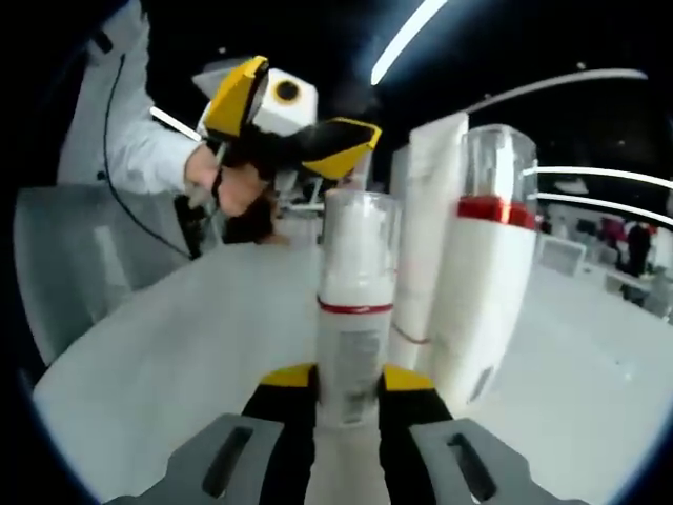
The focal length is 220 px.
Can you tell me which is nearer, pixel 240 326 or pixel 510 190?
pixel 510 190

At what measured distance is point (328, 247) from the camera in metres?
0.080

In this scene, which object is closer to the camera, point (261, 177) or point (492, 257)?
point (492, 257)

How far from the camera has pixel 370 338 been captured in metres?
0.083

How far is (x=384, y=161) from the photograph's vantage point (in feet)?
15.821

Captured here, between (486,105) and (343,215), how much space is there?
389.2 cm

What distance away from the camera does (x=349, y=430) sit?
9.9 centimetres

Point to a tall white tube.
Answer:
(432,231)

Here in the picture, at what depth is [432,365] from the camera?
0.121 m

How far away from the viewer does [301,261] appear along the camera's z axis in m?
0.491

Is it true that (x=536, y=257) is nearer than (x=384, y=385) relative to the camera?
No

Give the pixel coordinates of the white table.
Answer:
(158, 347)

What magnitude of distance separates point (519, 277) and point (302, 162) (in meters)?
0.123

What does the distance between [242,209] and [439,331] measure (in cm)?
18.2

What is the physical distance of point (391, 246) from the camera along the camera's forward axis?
8.1 centimetres

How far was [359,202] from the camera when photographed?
7.4 cm

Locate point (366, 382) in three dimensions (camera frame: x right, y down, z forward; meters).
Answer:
(0.007, 0.052, 0.087)

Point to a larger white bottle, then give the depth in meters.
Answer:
(488, 284), 0.088 meters

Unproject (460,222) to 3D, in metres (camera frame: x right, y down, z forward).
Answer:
(0.057, -0.021, 0.104)

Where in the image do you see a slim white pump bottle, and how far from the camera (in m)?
[353, 315], 0.080 m

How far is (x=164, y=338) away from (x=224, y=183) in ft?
0.511
